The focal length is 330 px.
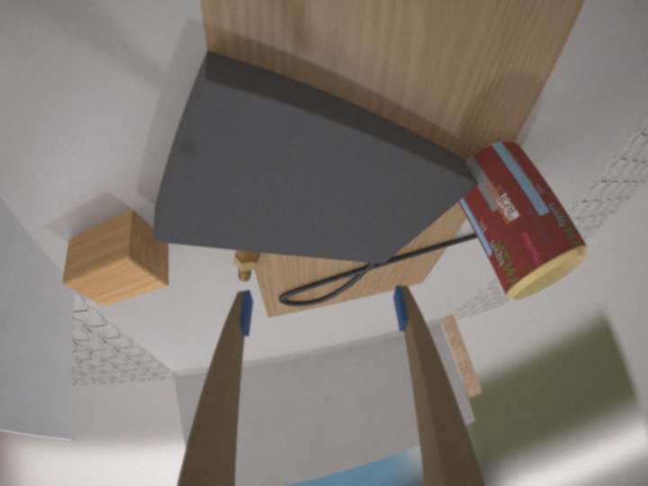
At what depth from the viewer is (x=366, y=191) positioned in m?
0.20

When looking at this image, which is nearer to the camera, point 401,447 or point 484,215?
point 484,215

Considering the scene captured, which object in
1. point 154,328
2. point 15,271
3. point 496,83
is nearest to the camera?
point 496,83

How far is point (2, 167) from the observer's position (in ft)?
0.42

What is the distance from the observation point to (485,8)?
132 mm

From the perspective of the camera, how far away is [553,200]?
19.7 cm

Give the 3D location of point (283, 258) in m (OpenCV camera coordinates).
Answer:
(-0.037, 0.015, 0.304)

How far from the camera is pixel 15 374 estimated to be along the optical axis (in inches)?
14.48

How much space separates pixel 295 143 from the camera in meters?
0.15

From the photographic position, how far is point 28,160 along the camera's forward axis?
135mm

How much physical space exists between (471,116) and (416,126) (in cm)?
4.3

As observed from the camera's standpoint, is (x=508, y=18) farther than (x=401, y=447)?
No

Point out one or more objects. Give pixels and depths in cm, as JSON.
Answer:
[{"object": "block", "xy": [116, 261], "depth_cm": 17.8}, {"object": "can", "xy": [519, 220], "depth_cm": 19.8}, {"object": "box", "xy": [298, 171], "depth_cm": 17.0}, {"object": "bolt", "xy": [246, 264], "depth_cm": 25.8}]

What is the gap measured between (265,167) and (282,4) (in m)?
0.08

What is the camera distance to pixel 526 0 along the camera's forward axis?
4.99 inches

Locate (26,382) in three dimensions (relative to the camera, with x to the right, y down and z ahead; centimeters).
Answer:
(-54.5, 25.6, 39.3)

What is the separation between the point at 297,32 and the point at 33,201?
19.5 cm

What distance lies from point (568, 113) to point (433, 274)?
0.29m
